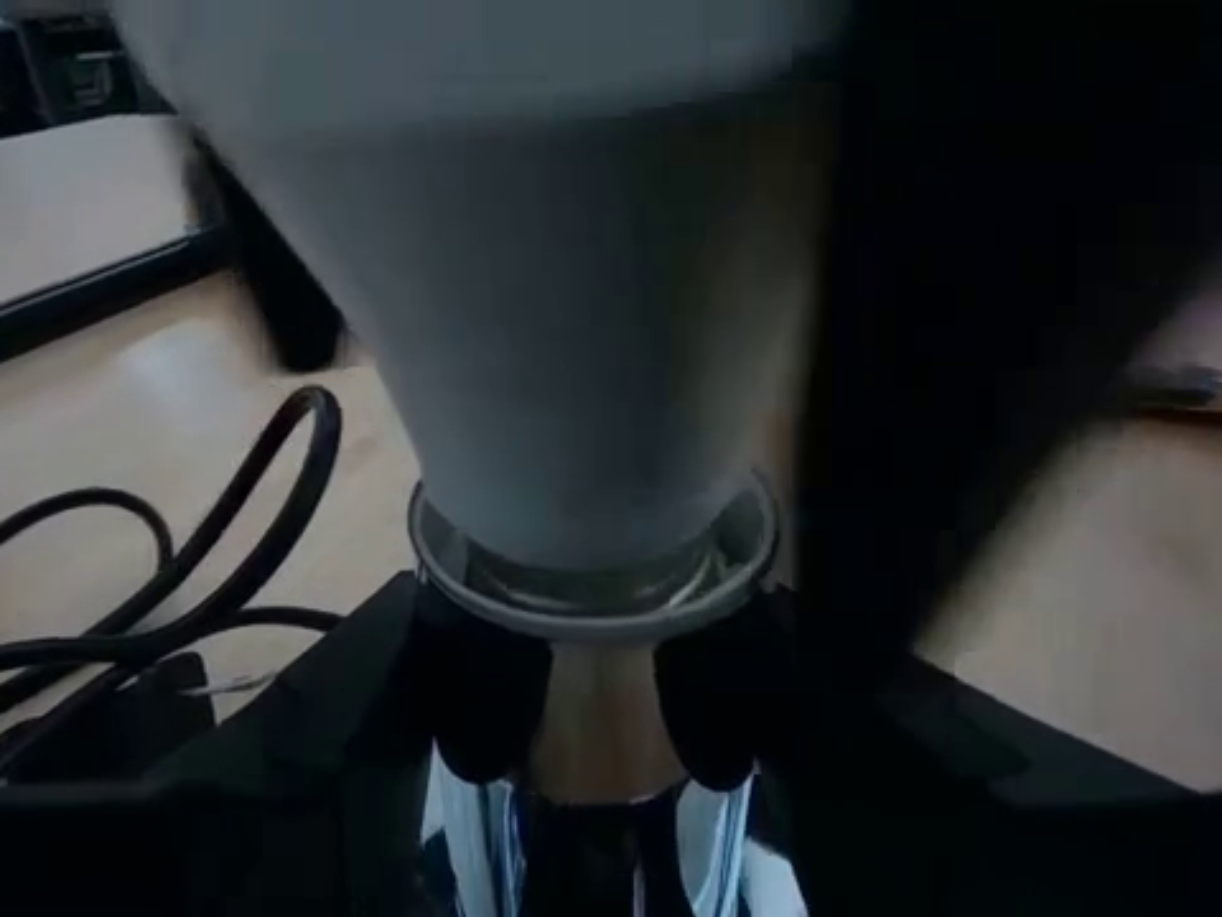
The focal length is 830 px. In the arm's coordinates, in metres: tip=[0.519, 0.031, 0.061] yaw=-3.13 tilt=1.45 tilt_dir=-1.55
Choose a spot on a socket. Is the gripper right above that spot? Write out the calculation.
Socket: pixel (571, 765)
Spot straight below the gripper: (585, 887)
Gap right in the image ≈ -0.003 m
Gap up in the image ≈ -0.026 m, ignoring height (the point only appears above the landing spot because of the viewpoint)
Image right, in the arm's axes = (cos(yaw), sin(yaw)) = (cos(-3.13), sin(-3.13)) = (-1.000, -0.012)
Image up, in the arm's axes = (-sin(yaw), cos(yaw)) = (0.012, -1.000)
Move = gap right × image right + gap up × image up = -0.003 × (-1.000, -0.012) + (-0.026) × (0.012, -1.000) = (0.003, 0.026) m
Goal = tip + move = (0.519, 0.031) + (0.003, 0.026) = (0.522, 0.057) m
Length of the move = √(0.003² + 0.026²) = 0.026 m
Lined up (within 0.02 m)? 0.026 ≥ 0.02, so no
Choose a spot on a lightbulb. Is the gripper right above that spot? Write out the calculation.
Lightbulb: pixel (530, 281)
Spot straight below the gripper: (585, 887)
Gap right in the image ≈ -0.006 m
Gap up in the image ≈ -0.038 m, ignoring height (the point only appears above the landing spot because of the viewpoint)
Image right, in the arm's axes = (cos(yaw), sin(yaw)) = (cos(-3.13), sin(-3.13)) = (-1.000, -0.012)
Image up, in the arm's axes = (-sin(yaw), cos(yaw)) = (0.012, -1.000)
Move = gap right × image right + gap up × image up = -0.006 × (-1.000, -0.012) + (-0.038) × (0.012, -1.000) = (0.006, 0.038) m
Goal = tip + move = (0.519, 0.031) + (0.006, 0.038) = (0.525, 0.069) m
Length of the move = √(0.006² + 0.038²) = 0.038 m
Lined up (within 0.02 m)? 0.038 ≥ 0.02, so no
